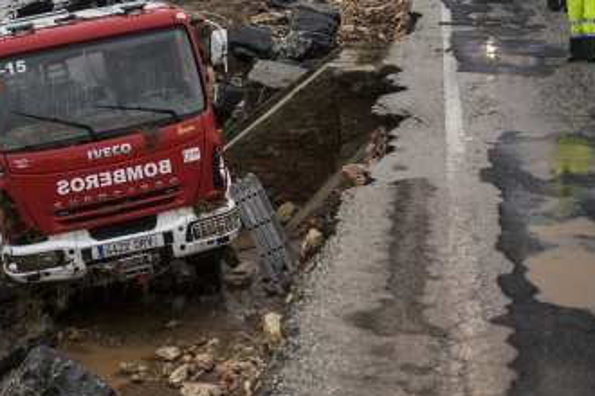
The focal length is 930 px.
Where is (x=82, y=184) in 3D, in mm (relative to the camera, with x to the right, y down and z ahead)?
(-1710, -107, 7293)

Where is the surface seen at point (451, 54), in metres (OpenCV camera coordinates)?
(2.07, -1.95, 13.05)

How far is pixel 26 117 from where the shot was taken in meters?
7.41

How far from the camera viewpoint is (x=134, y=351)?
293 inches

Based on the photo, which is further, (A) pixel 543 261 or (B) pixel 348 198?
(B) pixel 348 198

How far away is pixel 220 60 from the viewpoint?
26.7ft

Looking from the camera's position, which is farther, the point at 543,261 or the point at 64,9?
the point at 64,9

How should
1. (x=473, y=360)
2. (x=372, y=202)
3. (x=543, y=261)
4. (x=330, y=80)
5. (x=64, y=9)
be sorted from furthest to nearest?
1. (x=330, y=80)
2. (x=64, y=9)
3. (x=372, y=202)
4. (x=543, y=261)
5. (x=473, y=360)

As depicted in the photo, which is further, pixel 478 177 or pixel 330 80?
pixel 330 80

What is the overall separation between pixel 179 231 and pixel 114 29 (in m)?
1.76

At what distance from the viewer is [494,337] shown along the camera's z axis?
4780mm

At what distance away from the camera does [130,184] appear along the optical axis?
7447mm

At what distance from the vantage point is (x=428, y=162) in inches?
310

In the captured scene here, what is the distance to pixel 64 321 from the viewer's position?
8012 mm

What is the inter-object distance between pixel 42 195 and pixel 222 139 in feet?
16.4

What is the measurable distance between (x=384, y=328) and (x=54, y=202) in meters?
3.41

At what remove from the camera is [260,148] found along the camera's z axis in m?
11.2

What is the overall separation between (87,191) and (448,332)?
353 cm

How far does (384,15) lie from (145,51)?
41.9 feet

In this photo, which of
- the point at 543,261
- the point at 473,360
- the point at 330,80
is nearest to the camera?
the point at 473,360

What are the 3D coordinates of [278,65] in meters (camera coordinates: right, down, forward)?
(-0.30, -2.06, 14.54)

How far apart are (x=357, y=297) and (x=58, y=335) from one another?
2877 mm

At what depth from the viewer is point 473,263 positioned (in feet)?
18.8
